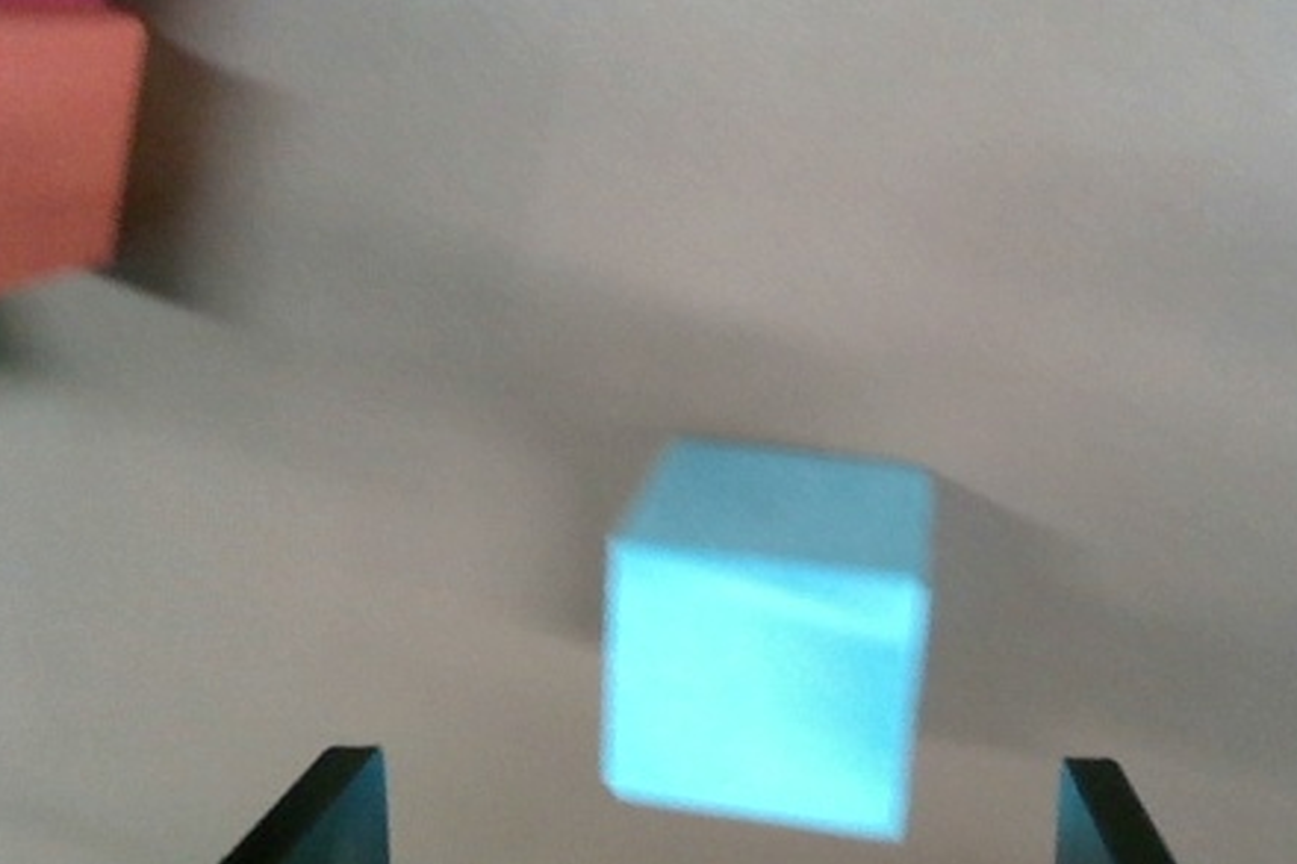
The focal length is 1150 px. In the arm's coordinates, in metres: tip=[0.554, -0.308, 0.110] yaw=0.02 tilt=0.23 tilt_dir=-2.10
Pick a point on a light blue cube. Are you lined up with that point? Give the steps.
Light blue cube: pixel (770, 570)
Spot straight below the gripper: (779, 620)
Offset right in the picture ≈ -0.002 m
Offset up in the picture ≈ 0.010 m
Picture right, in the arm's axes = (cos(yaw), sin(yaw)) = (cos(0.02), sin(0.02)) = (1.000, 0.020)
Picture up, in the arm's axes = (-sin(yaw), cos(yaw)) = (-0.020, 1.000)
Move = offset right · picture right + offset up · picture up = -0.002 · (1.000, 0.020) + 0.010 · (-0.020, 1.000) = (-0.002, 0.010) m
Target = tip + move = (0.554, -0.308) + (-0.002, 0.010) = (0.552, -0.298) m
Distance to move = √((-0.002)² + 0.010²) = 0.010 m
Lined up (within 0.02 m)? 0.010 < 0.02, so yes
